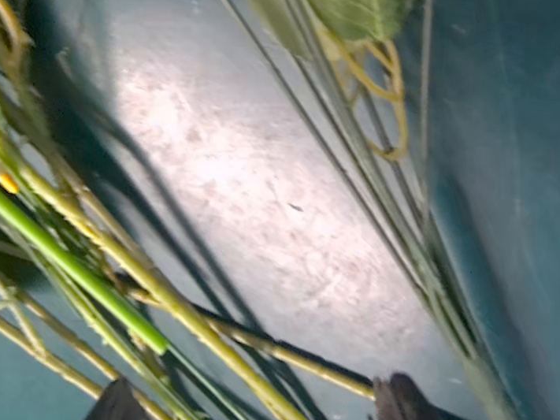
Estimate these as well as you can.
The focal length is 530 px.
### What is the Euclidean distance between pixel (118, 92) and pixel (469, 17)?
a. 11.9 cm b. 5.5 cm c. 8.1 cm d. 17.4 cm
a

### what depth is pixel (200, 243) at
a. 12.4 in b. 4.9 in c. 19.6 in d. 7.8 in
d

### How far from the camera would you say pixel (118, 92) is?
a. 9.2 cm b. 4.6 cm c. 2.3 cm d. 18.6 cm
d

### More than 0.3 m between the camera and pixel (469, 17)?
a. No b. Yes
a

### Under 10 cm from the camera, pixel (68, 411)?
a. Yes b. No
b

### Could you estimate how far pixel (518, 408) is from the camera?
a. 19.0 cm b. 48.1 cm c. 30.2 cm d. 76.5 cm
a

